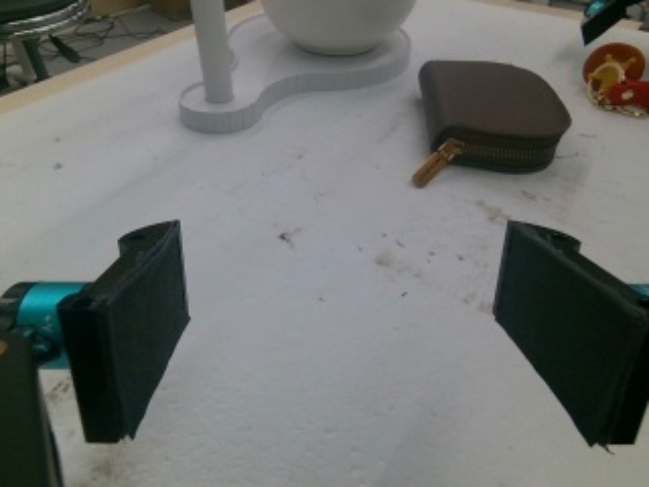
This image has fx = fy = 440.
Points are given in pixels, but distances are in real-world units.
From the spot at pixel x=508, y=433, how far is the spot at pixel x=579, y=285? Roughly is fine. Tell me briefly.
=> Best guess: 98 mm.
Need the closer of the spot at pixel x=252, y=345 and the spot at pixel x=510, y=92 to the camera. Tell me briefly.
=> Going with the spot at pixel x=252, y=345.
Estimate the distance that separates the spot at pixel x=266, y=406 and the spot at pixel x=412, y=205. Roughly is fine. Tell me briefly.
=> About 141 mm apart.
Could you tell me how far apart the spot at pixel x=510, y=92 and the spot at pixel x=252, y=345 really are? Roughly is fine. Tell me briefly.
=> Roughly 244 mm in a straight line.
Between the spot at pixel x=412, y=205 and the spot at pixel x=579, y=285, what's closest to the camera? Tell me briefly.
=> Going with the spot at pixel x=579, y=285.
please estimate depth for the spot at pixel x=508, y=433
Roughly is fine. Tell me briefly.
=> Approximately 158 mm.
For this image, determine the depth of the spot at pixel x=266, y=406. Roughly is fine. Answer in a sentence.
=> I'd say 159 mm.
